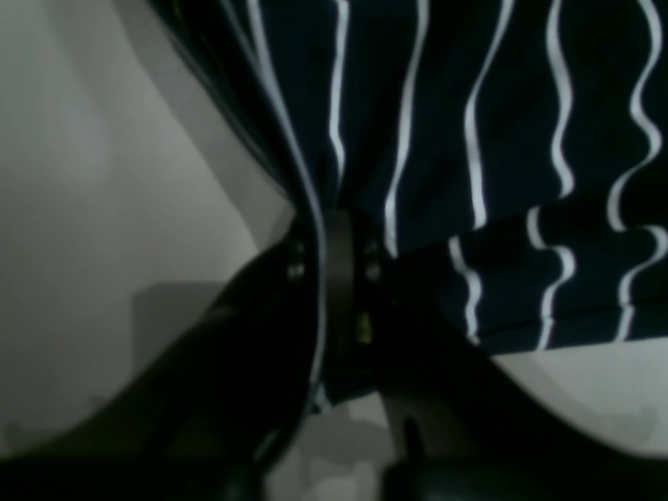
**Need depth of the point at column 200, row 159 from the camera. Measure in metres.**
0.122 m.

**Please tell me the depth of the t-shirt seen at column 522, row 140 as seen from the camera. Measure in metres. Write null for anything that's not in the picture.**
0.131 m.

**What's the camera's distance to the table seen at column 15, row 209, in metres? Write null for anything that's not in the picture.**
0.127 m.

